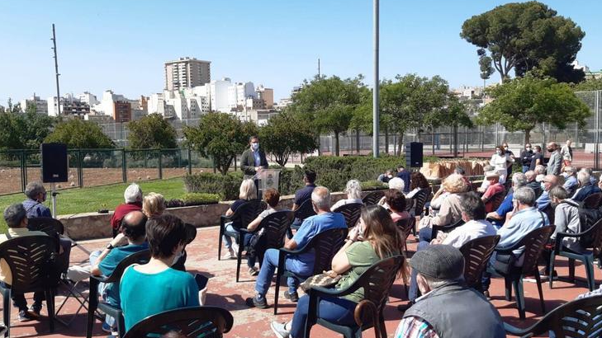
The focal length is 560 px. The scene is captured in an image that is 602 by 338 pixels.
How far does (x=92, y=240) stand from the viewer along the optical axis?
971cm

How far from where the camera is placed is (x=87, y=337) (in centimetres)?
441

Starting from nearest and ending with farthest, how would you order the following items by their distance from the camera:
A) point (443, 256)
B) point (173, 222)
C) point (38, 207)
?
point (443, 256)
point (173, 222)
point (38, 207)

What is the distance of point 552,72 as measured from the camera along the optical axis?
2155 inches

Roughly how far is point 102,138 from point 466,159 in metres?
26.5

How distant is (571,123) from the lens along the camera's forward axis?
80.3 feet

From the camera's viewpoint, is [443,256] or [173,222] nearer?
[443,256]

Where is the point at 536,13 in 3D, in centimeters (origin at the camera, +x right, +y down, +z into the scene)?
(2337, -1545, 5573)

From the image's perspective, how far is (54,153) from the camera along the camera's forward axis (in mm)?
9383

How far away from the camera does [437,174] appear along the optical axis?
56.2 ft

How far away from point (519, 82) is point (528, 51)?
119ft

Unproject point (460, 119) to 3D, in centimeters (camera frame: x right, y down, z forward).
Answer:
(807, -252, 2828)

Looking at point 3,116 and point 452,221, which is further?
point 3,116

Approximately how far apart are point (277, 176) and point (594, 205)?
5.85 meters

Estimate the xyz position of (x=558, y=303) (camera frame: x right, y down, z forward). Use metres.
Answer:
(2.68, 1.40, 5.78)

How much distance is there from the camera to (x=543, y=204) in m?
7.29

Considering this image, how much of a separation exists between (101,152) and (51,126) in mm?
24871

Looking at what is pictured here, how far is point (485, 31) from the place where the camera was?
58821 mm

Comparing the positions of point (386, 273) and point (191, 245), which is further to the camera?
point (191, 245)

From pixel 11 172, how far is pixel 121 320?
65.7 ft

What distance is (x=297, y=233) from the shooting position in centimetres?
533

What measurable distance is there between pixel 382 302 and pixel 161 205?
8.60 ft

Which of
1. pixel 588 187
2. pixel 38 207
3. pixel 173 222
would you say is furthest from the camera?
pixel 588 187
